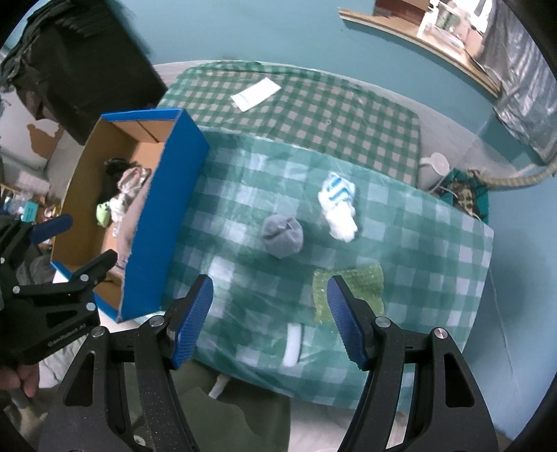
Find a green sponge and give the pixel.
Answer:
[354,289]

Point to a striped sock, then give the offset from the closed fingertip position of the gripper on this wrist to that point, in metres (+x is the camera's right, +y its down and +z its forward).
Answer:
[339, 210], offset (0.092, -0.056, 0.144)

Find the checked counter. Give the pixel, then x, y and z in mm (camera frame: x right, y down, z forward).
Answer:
(435, 250), at (279, 43, 280)

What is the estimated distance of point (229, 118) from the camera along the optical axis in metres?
0.770

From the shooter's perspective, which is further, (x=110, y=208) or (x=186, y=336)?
(x=110, y=208)

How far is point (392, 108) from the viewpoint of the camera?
67.4cm

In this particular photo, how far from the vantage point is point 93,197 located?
32.8 cm

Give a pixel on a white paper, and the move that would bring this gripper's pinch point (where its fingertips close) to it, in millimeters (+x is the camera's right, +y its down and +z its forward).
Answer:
(256,94), offset (-56, -575, 636)

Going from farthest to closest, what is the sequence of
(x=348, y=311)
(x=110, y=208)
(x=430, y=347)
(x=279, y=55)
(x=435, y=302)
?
(x=279, y=55) > (x=110, y=208) > (x=435, y=302) > (x=348, y=311) > (x=430, y=347)

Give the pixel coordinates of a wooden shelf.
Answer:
(418, 35)

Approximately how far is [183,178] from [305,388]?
381mm

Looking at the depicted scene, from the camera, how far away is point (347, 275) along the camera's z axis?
286 millimetres

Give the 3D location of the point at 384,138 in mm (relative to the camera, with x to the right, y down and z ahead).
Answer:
(429, -323, 675)

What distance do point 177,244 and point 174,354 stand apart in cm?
29.2

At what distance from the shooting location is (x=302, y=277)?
30.1 centimetres

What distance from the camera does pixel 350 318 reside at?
0.081 m

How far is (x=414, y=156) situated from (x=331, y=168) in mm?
553

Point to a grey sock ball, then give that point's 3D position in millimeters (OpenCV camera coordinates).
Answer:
[283,235], at (17, 13, 272)

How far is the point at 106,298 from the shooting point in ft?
0.801

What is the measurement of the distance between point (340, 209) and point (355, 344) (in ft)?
0.723

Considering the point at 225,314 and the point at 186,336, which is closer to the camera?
the point at 186,336

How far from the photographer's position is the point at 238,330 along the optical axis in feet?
0.967

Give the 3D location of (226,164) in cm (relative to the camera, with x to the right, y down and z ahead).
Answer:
(-7.3, -10.2, 34.8)
